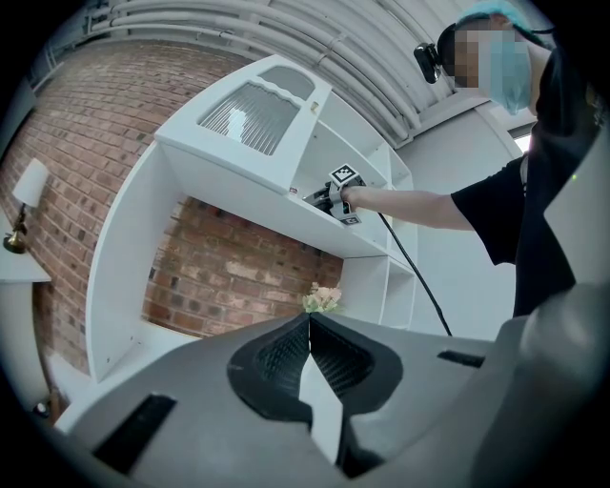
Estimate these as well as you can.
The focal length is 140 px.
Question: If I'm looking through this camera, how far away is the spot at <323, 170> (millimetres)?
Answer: I'd say 595 millimetres.

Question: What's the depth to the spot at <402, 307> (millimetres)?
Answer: That's 581 millimetres.

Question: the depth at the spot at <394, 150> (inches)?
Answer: Its depth is about 54.8 inches.

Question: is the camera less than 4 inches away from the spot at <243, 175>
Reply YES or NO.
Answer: NO

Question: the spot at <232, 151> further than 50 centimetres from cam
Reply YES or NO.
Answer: NO

